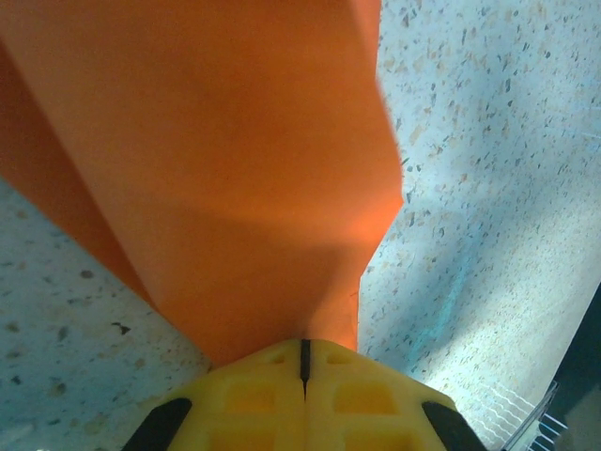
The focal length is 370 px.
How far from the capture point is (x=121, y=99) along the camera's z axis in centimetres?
4.9

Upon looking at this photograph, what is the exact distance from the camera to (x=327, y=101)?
2.74 inches

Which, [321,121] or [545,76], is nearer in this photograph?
[321,121]

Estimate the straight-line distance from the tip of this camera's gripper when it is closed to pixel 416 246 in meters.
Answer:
0.051

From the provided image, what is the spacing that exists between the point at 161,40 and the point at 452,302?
0.479 feet

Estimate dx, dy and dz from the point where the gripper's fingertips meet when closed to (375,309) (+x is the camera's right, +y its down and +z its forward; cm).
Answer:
(2.2, -0.8, 2.1)

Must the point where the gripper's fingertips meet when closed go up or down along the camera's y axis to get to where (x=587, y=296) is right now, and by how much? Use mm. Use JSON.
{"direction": "down", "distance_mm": 54}

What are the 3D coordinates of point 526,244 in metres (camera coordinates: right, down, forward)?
(0.122, 0.011, 0.196)

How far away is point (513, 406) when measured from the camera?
37.5 centimetres

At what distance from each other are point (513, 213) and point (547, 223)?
2.46 inches

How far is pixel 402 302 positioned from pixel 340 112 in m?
0.076

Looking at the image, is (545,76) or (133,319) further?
(545,76)

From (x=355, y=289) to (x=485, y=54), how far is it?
0.250 ft

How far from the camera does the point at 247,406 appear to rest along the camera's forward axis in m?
0.074

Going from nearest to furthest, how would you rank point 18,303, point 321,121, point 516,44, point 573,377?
point 18,303, point 321,121, point 516,44, point 573,377

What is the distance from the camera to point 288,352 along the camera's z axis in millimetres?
82

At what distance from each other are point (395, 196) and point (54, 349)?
7.8 centimetres

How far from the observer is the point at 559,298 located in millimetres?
324

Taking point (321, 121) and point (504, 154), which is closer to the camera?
point (321, 121)

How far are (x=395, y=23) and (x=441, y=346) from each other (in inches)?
5.52

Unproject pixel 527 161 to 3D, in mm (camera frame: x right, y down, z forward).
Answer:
(96, -27, 153)

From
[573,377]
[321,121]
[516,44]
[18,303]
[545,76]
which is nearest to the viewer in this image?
[18,303]

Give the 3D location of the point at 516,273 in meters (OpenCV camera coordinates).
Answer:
(0.121, 0.027, 0.203)

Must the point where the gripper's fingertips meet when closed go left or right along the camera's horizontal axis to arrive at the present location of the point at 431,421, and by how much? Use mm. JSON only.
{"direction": "right", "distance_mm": 20}

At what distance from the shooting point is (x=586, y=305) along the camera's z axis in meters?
0.475

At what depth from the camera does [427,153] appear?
102 millimetres

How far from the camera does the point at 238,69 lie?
57 mm
